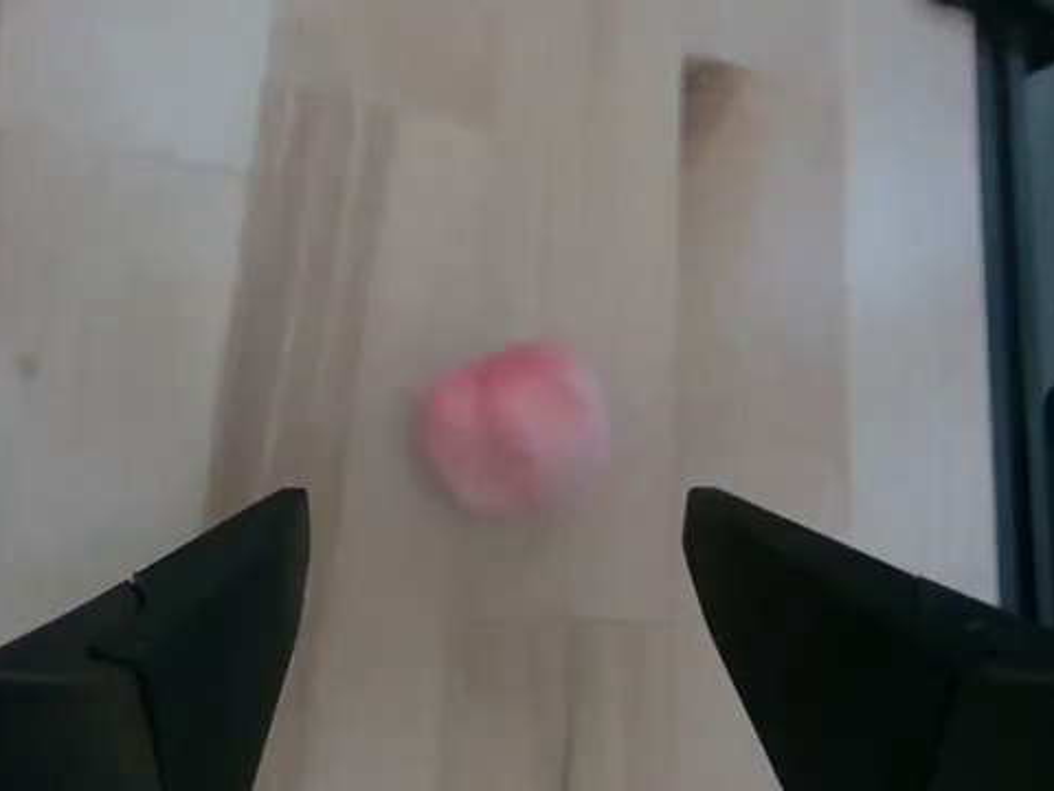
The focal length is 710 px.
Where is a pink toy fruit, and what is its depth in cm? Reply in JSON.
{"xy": [512, 429], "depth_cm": 12.2}
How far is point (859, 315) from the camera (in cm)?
17.5
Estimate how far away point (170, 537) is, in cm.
12.7
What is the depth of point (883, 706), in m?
0.07
